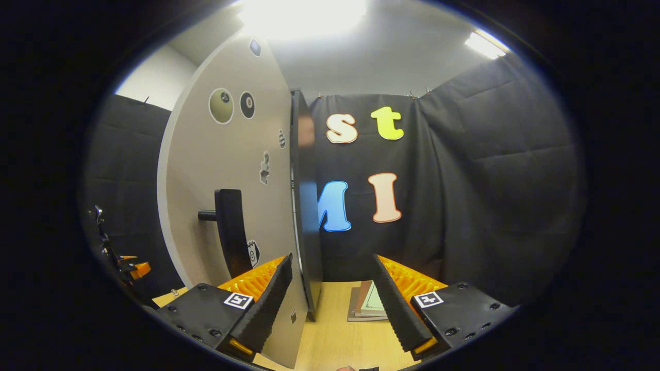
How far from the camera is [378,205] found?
0.869m

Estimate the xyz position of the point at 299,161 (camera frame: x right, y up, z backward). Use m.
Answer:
(-0.086, 0.086, -0.433)

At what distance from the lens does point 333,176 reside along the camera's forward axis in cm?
92.4

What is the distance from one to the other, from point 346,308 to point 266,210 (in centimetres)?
61.0

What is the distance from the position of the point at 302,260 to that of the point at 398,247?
631 mm

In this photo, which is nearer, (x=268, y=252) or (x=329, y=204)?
(x=268, y=252)

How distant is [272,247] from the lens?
27.9 cm

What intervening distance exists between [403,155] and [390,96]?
0.529 m

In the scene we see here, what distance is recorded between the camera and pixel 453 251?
1.889ft

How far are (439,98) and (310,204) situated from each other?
3.182 ft

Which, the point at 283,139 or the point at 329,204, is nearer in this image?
the point at 283,139

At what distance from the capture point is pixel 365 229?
0.863 metres

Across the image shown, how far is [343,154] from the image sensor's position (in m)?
0.937

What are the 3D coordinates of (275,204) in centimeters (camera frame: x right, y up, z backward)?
(-11.3, -3.5, -32.1)

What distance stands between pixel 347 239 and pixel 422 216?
44.7cm

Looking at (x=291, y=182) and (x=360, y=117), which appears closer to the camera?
(x=291, y=182)

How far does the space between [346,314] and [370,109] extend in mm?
1274

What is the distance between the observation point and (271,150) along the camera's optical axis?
0.313 metres

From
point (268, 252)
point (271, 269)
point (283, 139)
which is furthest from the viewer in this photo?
point (283, 139)

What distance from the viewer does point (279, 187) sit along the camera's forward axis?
0.349 meters

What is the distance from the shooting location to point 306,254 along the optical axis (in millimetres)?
438

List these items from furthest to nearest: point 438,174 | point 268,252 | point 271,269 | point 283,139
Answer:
point 438,174, point 283,139, point 268,252, point 271,269

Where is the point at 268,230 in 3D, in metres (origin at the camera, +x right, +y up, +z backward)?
(-0.114, -0.085, -0.279)
